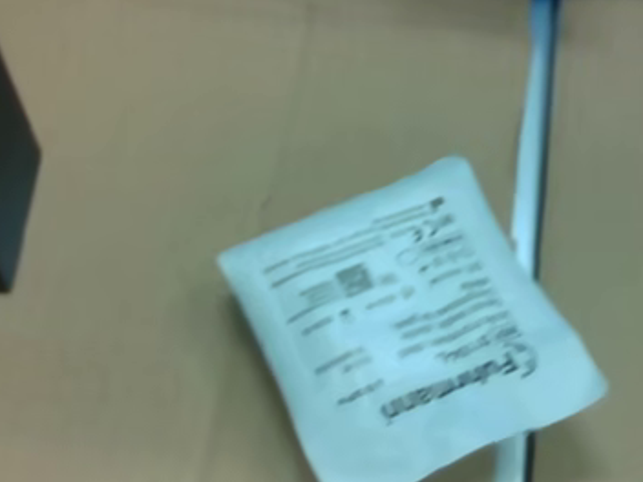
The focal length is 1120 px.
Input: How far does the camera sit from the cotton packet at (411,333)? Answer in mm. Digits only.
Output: 279
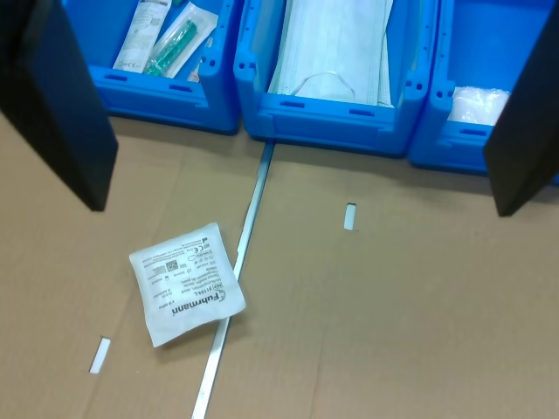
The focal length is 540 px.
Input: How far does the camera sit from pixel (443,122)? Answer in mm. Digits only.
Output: 417
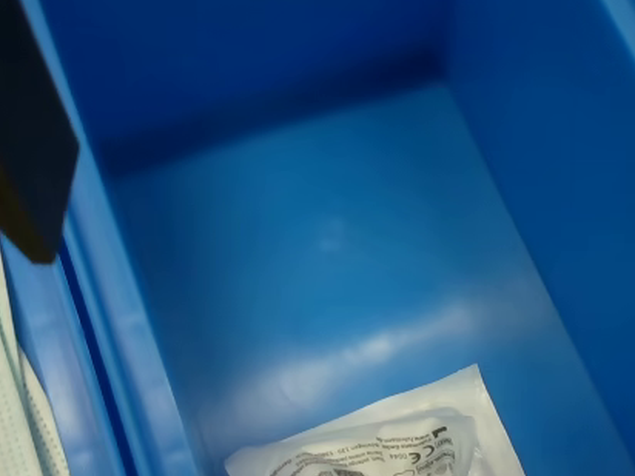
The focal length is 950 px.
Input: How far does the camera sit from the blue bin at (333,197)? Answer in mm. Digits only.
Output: 345
